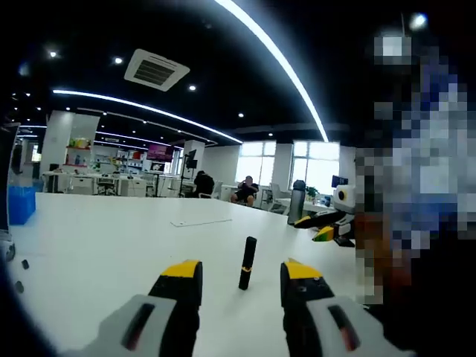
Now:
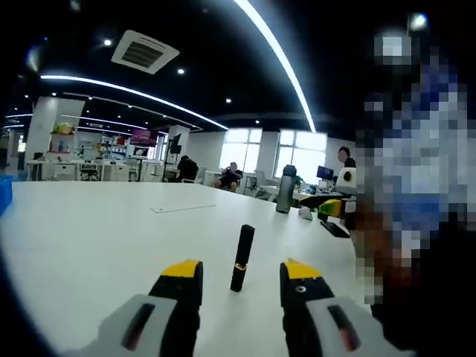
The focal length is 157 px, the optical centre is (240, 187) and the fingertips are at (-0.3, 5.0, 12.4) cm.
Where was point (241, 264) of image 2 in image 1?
[247, 267]
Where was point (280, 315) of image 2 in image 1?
[281, 315]
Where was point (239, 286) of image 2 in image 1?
[245, 286]
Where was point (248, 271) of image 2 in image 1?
[252, 274]
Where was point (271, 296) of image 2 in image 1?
[273, 297]
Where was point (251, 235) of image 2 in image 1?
[253, 245]
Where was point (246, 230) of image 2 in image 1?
[250, 241]
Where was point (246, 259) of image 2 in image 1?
[251, 262]
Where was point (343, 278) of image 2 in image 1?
[351, 284]
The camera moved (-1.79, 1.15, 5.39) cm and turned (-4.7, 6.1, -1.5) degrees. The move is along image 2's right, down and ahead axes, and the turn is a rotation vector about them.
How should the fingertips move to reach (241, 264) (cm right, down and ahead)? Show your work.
Match in image 1: (247, 267)
Lens distortion: too large to triangulate
Estimated depth ≈ 18.4 cm
Right of the camera ≈ 0.1 cm
Down from the camera ≈ 9.8 cm
From the fingertips = (right, down, depth) - fingertips = (0.1, 9.8, 18.4) - (-0.3, 5.0, 12.4) = (0.4, 4.8, 6.0) cm
If I closed now, would that point be between the fingertips? no
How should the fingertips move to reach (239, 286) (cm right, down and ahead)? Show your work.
Match in image 1: (245, 286)
Lens distortion: too large to triangulate
Estimated depth ≈ 19.0 cm
Right of the camera ≈ -0.2 cm
Down from the camera ≈ 13.9 cm
From the fingertips = (right, down, depth) - fingertips = (-0.2, 13.9, 19.0) - (-0.3, 5.0, 12.4) = (0.1, 8.9, 6.6) cm
If I closed now, would that point be between the fingertips? no
